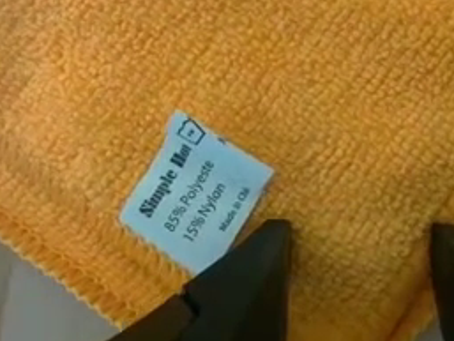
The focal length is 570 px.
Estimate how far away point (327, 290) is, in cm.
10.4
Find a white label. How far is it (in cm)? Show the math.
Location: (196, 191)
Endpoints: (158, 249), (226, 142)
Span in pixels = √((226 − 158)² + (249 − 142)²) = 127 px
Real span ≈ 2.3 cm
Distance from the camera = focal length × real span / span in pixels = 570 × 2.3 / 127 = 10.3 cm
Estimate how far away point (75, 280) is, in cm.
10.4
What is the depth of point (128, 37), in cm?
10.8
